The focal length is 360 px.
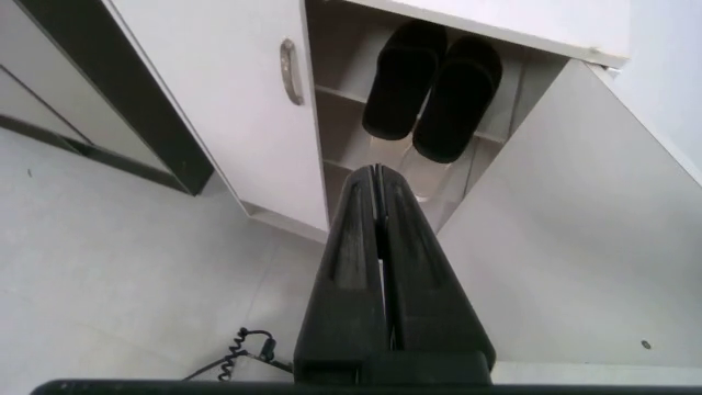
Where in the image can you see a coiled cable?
[237,354]

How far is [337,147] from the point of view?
0.77 m

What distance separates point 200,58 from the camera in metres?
0.53

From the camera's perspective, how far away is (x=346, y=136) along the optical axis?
779 mm

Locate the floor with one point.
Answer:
[121,274]
